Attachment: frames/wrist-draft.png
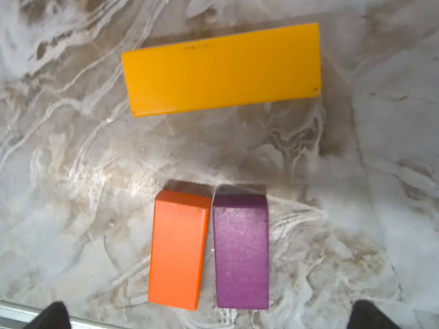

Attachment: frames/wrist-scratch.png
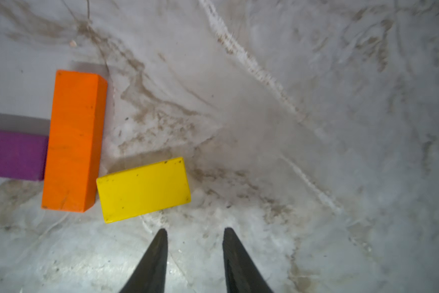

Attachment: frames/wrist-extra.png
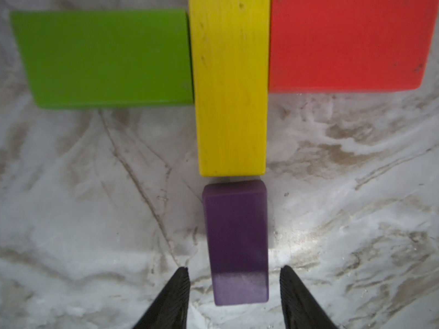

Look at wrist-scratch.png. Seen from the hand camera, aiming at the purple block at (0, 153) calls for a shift up.
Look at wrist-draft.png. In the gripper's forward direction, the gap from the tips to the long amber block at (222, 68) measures 0.07 m.
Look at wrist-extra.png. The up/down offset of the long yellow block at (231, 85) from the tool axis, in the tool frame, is 0.08 m up.
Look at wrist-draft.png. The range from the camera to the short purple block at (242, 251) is 0.15 m.
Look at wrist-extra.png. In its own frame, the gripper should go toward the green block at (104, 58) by 0.05 m left and 0.09 m up.
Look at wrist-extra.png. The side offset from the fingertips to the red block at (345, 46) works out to 0.04 m right.
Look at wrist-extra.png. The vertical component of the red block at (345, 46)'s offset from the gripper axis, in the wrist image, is 0.10 m up.
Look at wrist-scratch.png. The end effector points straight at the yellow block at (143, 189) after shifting 0.04 m left and 0.01 m up.
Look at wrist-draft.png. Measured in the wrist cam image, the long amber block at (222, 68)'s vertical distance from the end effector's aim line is 0.06 m up.
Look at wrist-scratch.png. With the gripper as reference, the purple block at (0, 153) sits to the left.
